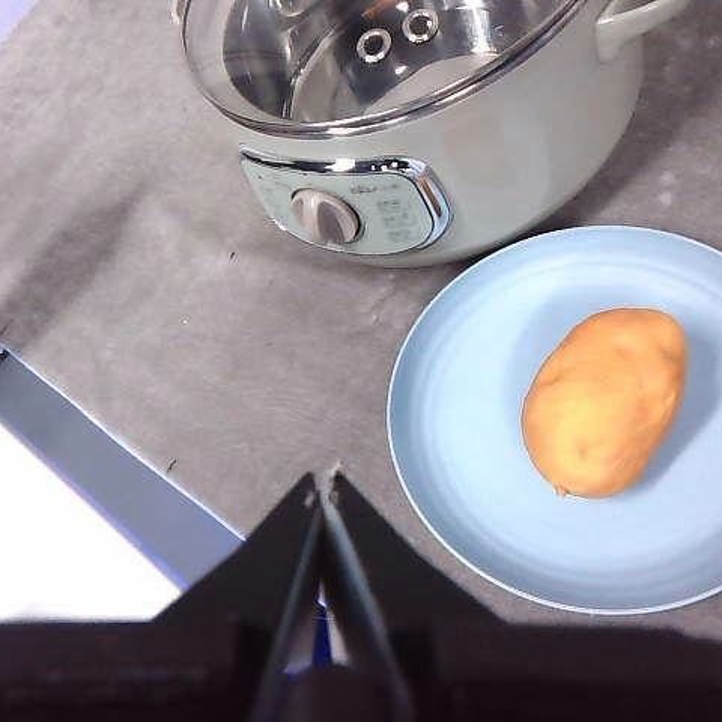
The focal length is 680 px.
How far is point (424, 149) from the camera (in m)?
0.319
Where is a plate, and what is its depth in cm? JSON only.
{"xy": [661, 545], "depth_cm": 31.0}
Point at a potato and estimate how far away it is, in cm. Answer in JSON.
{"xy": [603, 397], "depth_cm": 29.3}
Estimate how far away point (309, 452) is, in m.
0.404
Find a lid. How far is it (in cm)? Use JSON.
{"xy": [289, 66], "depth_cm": 45.0}
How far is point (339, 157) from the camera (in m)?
0.329
